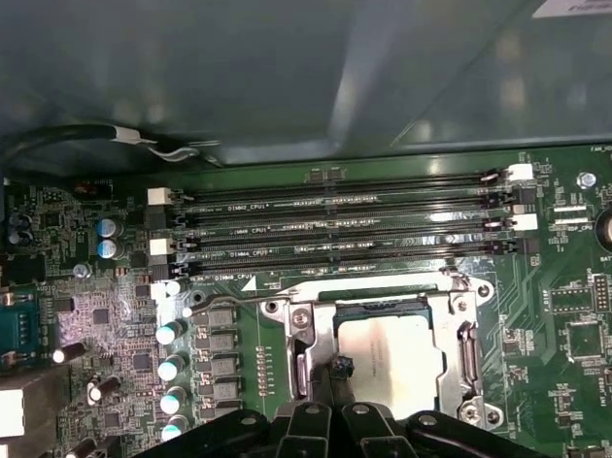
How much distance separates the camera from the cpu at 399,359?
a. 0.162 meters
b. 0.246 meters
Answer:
a
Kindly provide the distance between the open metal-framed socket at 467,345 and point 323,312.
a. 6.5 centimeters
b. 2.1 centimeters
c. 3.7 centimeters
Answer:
a
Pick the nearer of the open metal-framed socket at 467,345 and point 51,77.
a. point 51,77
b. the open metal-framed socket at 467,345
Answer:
a
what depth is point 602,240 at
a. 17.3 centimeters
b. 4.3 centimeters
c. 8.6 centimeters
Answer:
a
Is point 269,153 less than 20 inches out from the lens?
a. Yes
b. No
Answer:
a
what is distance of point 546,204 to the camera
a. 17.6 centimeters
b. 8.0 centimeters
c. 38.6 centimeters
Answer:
a
